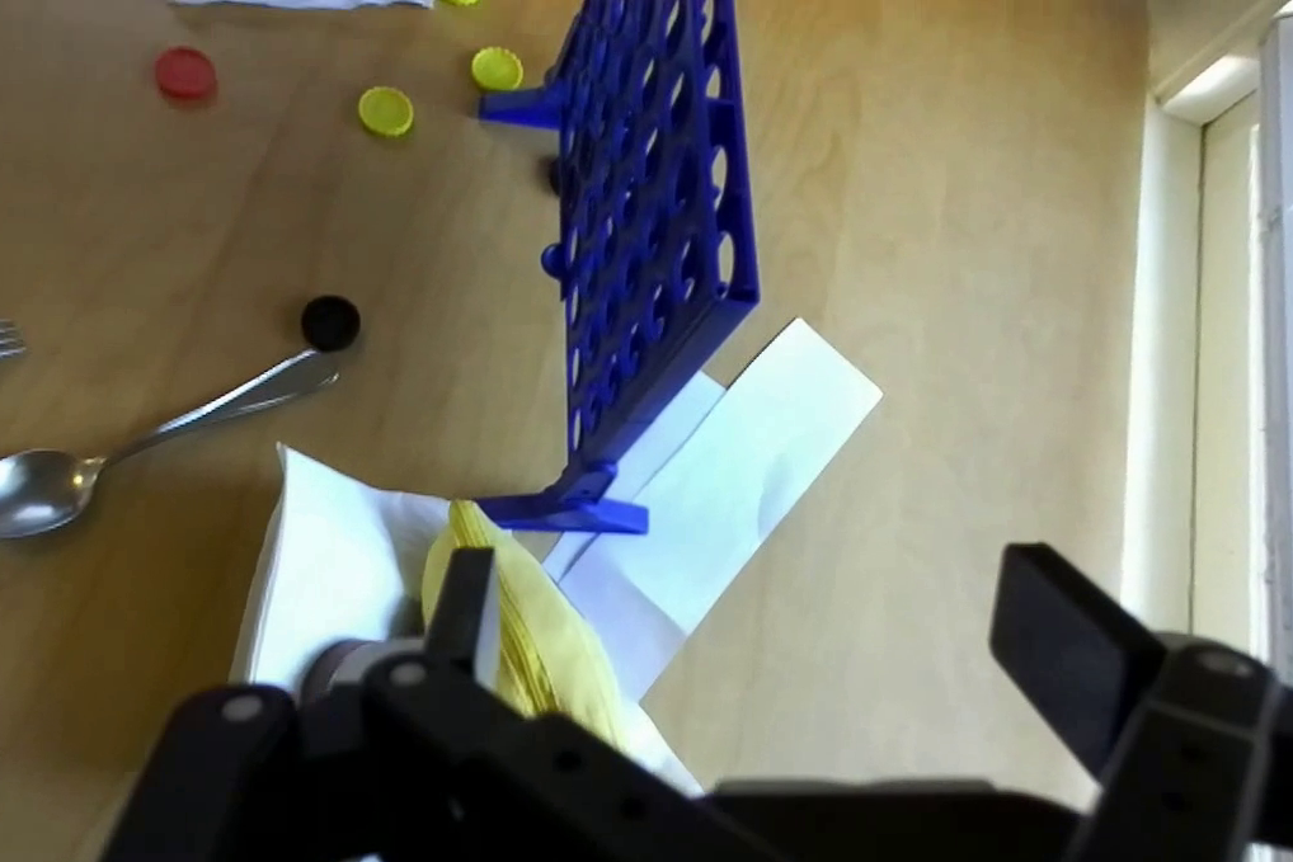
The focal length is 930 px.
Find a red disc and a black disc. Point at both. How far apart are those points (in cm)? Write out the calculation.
Red disc: at (184, 74), depth ~ 54.0 cm
Black disc: at (329, 323), depth ~ 51.2 cm
Offset across the image ~ 17.4 cm
Depth offset = 54.0 - 51.2 = 2.8 cm
Total distance = sqrt(offset across the image**2 + depth offset**2) = sqrt(17.4**2 + 2.8**2) = 17.6 cm
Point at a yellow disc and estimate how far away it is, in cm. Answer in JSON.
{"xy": [385, 112], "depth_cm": 56.6}
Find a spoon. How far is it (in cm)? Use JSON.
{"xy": [26, 491], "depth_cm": 43.1}
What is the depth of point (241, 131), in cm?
54.2
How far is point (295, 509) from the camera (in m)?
0.396
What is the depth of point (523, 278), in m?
0.558
